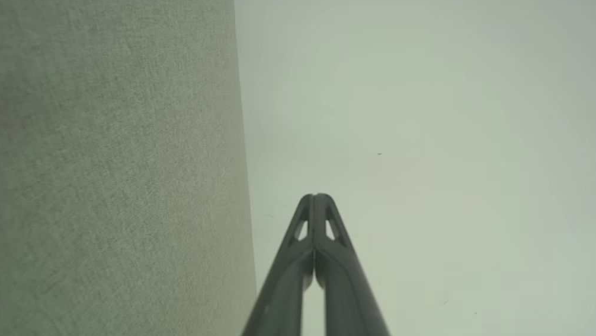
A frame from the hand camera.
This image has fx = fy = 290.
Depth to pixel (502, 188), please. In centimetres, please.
It's roughly 57 cm from the lens.
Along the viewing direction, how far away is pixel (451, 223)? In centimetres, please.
Roughly 62 cm from the viewpoint.
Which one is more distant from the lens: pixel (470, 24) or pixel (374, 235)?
Pixel (374, 235) is deeper.
